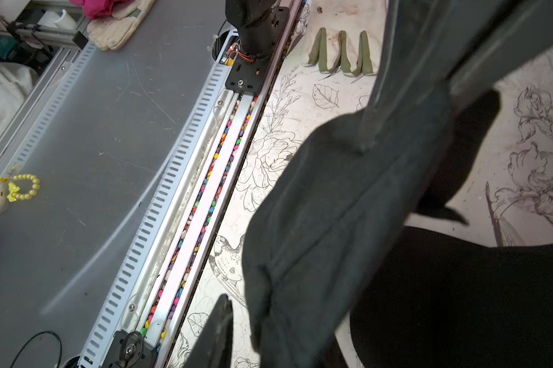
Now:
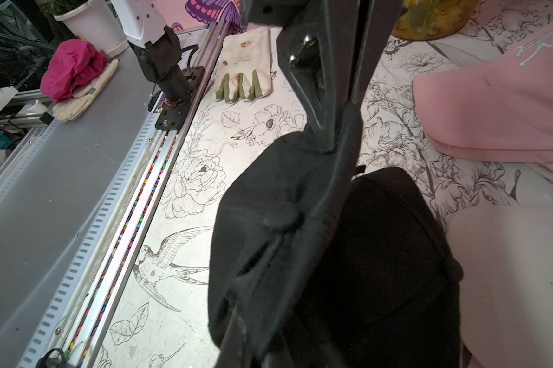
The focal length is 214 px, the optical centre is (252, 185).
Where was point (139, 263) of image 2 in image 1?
[215, 255]
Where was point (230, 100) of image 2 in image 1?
[328, 70]
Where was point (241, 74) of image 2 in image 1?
[343, 34]
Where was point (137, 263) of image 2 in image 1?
[213, 254]
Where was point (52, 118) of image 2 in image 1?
[86, 41]
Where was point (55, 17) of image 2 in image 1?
out of view
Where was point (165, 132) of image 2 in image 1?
[237, 95]
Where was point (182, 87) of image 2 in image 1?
[266, 38]
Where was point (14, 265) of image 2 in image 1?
[70, 221]
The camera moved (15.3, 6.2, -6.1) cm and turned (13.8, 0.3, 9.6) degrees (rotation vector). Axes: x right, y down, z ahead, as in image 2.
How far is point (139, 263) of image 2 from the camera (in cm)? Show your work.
Same point in image 1: (215, 255)
Lens distortion: small
Corrected for the turn = (215, 255) rotated by (-13.8, -0.3, -9.6) degrees = (228, 324)
Shift in x = 228 - 139 = 89 px
Pixels from centre = 228 - 252 = -24 px
Depth = (focal length · move right - pixels from centre · move ahead) / shift = (214 · 15.3 - (-24) · (-6.1)) / 89 = (3274.2 - 146.4) / 89 = 3127.8 / 89 = 35.1 cm
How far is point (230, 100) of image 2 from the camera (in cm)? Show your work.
Same point in image 1: (328, 70)
Lens distortion: small, but non-square pixels can throw off triangulation
Depth ≈ 47.3 cm
